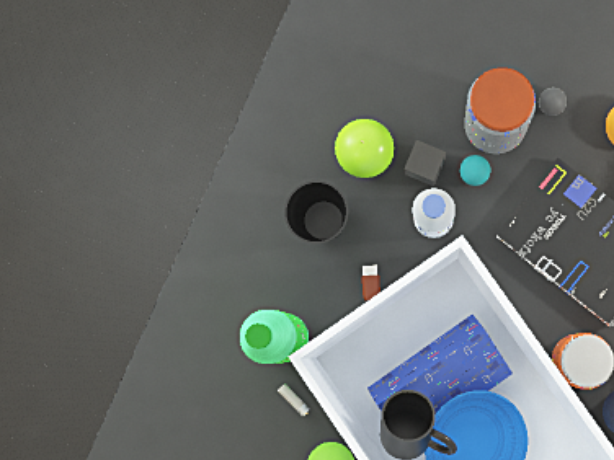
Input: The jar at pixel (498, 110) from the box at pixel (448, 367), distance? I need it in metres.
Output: In the real scene, the jar at pixel (498, 110) and the box at pixel (448, 367) are separated by 0.34 metres, point to point.
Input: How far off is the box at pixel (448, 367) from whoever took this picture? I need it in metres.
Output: Looking through the camera, the box at pixel (448, 367) is about 1.27 metres away.
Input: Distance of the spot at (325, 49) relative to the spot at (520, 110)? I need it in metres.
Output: The distance of the spot at (520, 110) from the spot at (325, 49) is about 0.33 metres.
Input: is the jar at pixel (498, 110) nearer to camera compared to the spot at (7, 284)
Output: yes
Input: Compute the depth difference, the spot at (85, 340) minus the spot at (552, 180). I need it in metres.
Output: From the camera, the spot at (85, 340) is more distant than the spot at (552, 180) by 0.99 metres.
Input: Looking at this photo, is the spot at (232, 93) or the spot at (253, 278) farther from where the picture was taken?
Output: As for the spot at (232, 93) and the spot at (253, 278), the farther away is the spot at (232, 93).
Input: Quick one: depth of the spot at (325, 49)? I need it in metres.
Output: The distance from the camera to the spot at (325, 49) is 1.43 metres.
